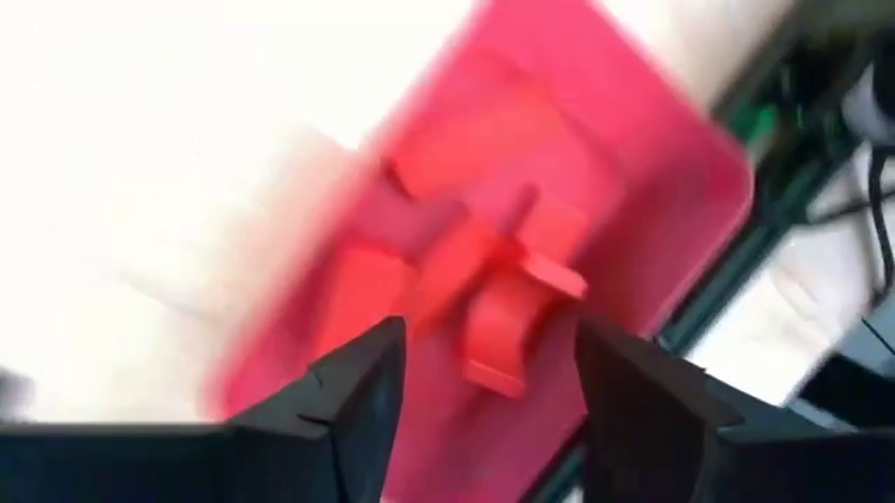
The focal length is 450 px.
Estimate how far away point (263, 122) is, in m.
0.188
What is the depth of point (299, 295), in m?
0.210
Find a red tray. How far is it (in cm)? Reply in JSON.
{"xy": [681, 165], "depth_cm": 18.3}
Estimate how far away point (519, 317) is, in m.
0.200
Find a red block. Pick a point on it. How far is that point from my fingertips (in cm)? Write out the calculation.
Where the fingertips would meet: at (493, 331), depth ~ 10.9 cm
Red block: at (492, 132), depth ~ 20.5 cm
Forward = object depth - fingertip depth = 20.5 - 10.9 = 9.6 cm
Right of the fingertips ~ 0.9 cm
Down from the fingertips ~ -7.4 cm
Straight-line distance = sqrt(forward**2 + right**2 + down**2) = sqrt(9.6**2 + 0.9**2 + (-7.4)**2) = 12.2 cm
